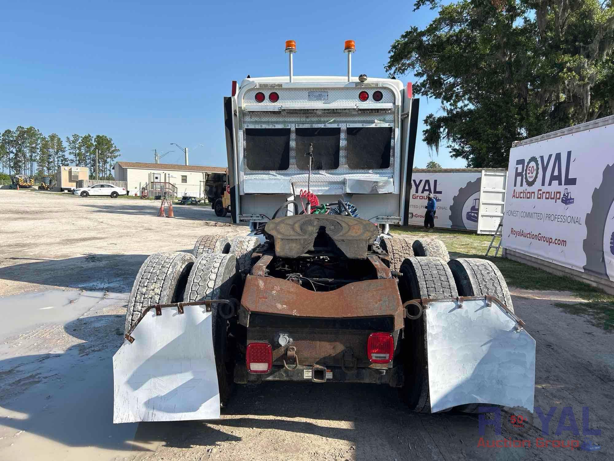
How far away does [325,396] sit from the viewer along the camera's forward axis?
357 cm

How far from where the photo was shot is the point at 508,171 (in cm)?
1152

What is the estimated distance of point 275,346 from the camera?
2.73 m

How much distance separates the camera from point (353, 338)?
2.72m

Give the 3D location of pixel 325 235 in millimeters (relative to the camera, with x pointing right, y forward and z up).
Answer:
(167, 3805, -47)

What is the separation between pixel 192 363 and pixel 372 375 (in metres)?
1.17

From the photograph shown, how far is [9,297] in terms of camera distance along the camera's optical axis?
6.43 m

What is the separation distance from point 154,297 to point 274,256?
1.13 m

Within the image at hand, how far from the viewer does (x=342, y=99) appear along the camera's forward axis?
5477mm

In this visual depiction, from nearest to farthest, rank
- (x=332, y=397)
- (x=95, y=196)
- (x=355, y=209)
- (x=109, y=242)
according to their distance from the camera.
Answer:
(x=332, y=397) → (x=355, y=209) → (x=109, y=242) → (x=95, y=196)

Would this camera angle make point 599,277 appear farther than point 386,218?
Yes

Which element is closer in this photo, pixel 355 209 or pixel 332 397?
pixel 332 397

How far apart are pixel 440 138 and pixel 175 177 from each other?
47744mm

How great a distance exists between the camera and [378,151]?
5.59 m

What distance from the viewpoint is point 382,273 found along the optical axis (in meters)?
3.07

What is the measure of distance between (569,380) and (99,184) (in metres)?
54.1

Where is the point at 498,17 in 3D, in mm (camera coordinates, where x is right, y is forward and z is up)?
(9230, 20750, 10250)

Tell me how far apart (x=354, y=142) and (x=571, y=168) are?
5425 millimetres

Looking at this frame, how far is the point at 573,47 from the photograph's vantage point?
19.4m

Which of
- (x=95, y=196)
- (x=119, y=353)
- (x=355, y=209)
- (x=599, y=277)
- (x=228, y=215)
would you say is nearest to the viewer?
(x=119, y=353)

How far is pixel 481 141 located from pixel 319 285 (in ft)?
69.5

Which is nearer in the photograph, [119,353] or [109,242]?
[119,353]

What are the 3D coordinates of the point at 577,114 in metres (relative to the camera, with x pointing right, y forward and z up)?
(12.98, 20.72, 5.57)
